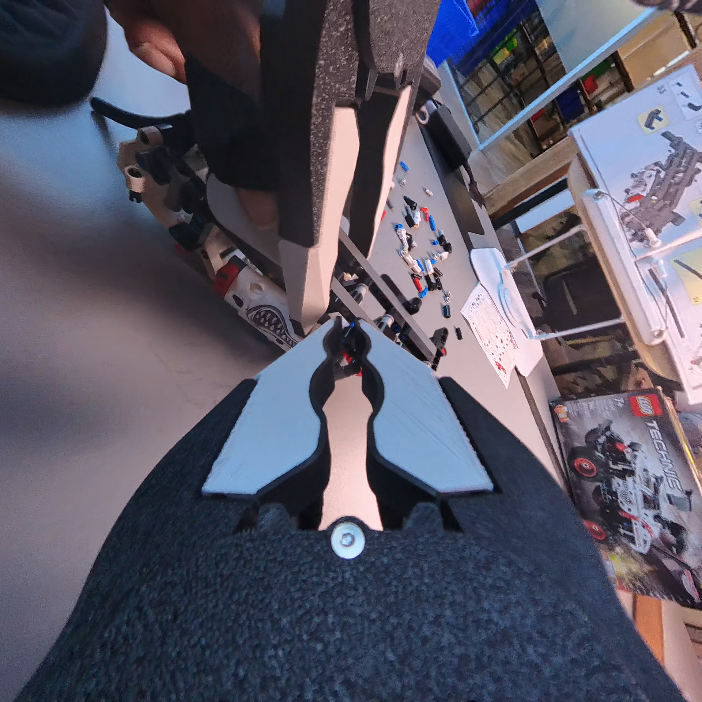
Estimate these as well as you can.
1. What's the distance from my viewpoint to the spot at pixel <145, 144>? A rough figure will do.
14 cm
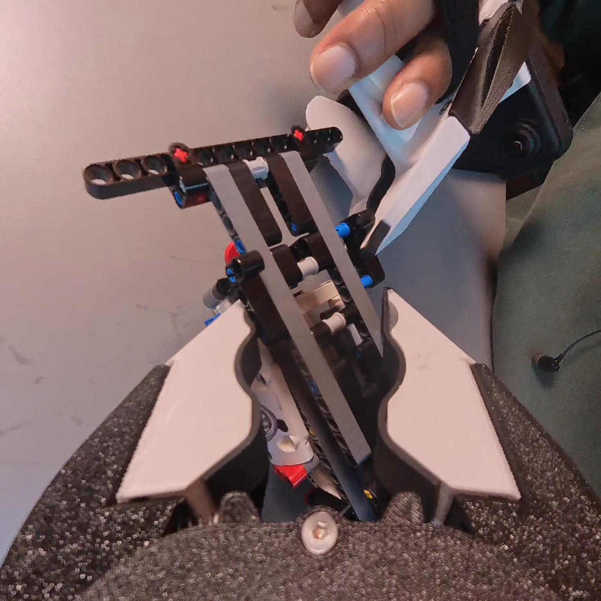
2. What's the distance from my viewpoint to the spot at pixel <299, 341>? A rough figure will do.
11 cm
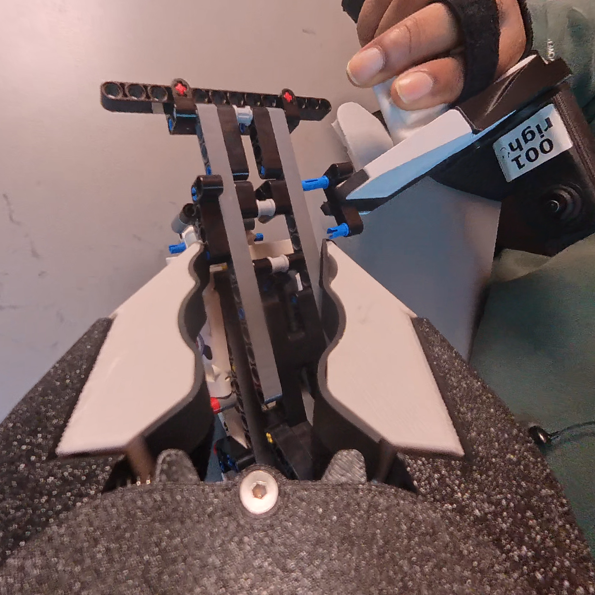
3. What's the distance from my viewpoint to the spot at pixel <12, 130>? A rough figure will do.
14 cm
